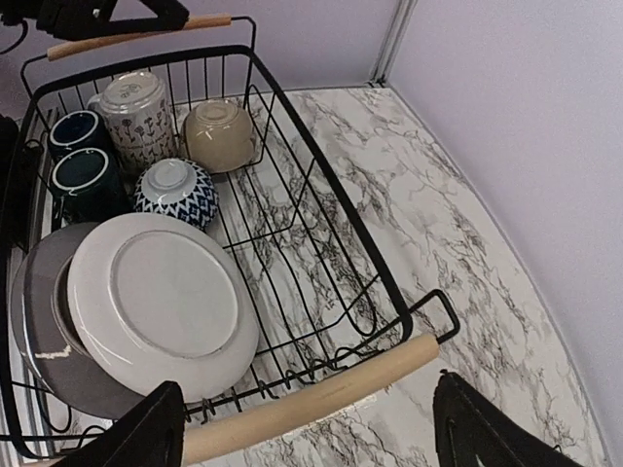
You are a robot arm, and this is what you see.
To line the grey plate at pixel 49,331 up with the gripper, the robot's other arm would have to move it in this image to the right.
Sliding the blue patterned bowl at pixel 175,190 over to the grey plate at pixel 49,331 would move it in the image in this vertical direction: down.
Horizontal move in the image needed to bring the blue patterned bowl at pixel 175,190 to the grey plate at pixel 49,331: left.
From the camera's view, relative to the tan mug at pixel 219,133, the grey plate at pixel 49,331 is on the left.
Relative to the gripper, the patterned mug at pixel 136,117 is on the left.
The vertical direction in the image that takes the gripper away from the tan mug at pixel 219,133 is down.
